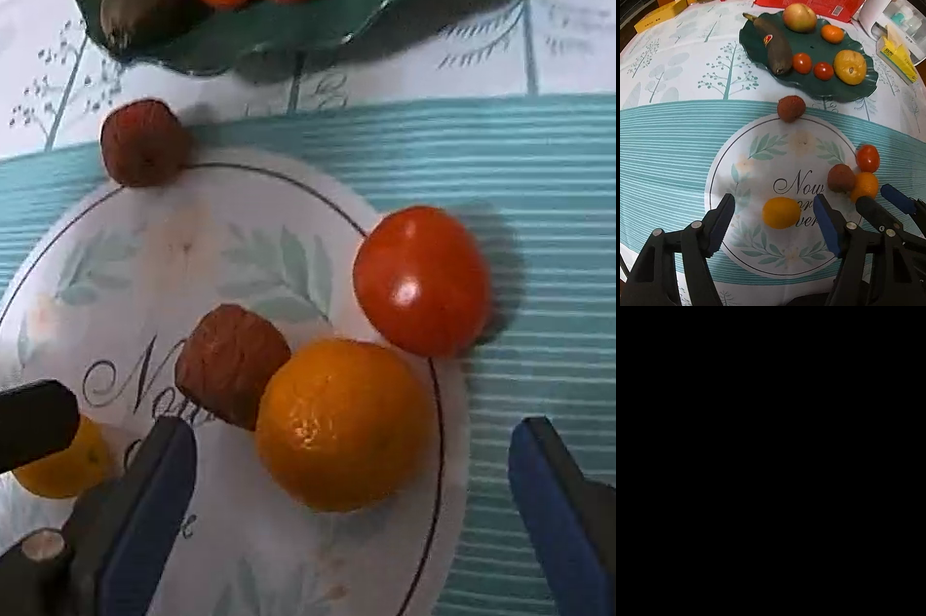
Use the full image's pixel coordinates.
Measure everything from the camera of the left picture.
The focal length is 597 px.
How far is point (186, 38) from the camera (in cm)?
21.7
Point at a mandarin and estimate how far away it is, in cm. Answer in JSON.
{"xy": [344, 424], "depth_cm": 12.0}
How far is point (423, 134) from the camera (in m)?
0.176
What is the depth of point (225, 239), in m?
0.189
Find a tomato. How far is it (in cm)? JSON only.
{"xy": [421, 279], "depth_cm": 13.3}
